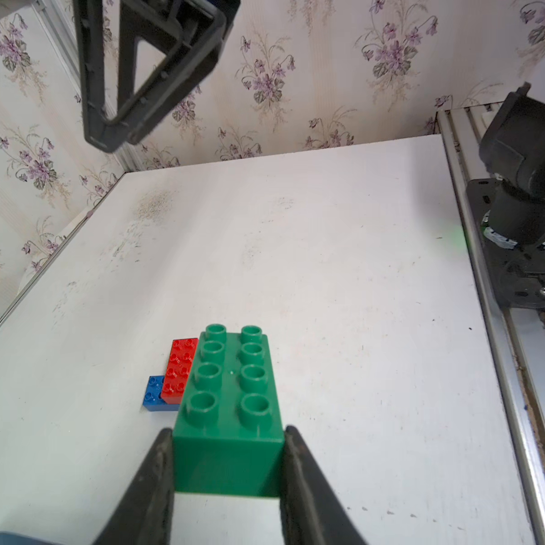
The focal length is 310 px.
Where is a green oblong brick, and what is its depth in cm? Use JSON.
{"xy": [228, 401], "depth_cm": 9.8}
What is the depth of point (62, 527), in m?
0.303
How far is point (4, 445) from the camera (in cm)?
38.3
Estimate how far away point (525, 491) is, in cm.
23.1
